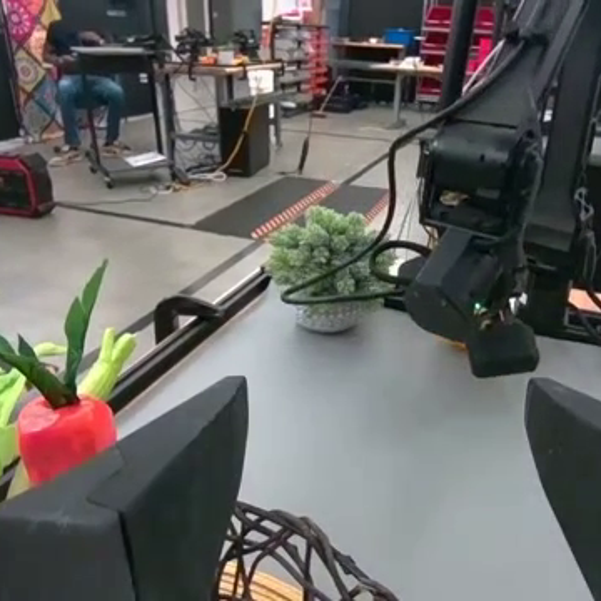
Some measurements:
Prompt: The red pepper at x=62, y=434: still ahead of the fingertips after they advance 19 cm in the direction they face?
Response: no

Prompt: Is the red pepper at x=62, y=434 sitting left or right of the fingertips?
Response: left

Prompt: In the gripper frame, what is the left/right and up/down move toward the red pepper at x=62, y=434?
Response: left by 12.9 cm and down by 7.5 cm

